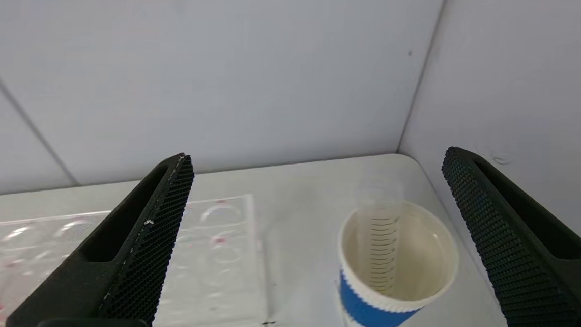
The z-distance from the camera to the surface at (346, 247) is 22.1 cm.
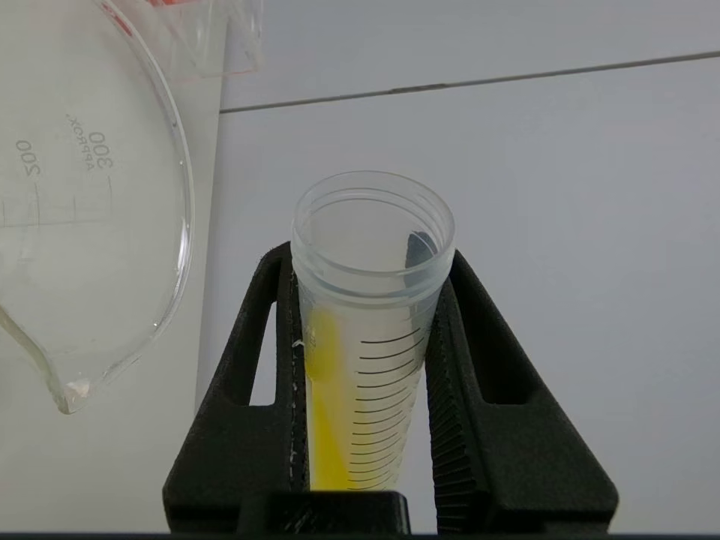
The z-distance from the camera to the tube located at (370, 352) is 10.7 cm.
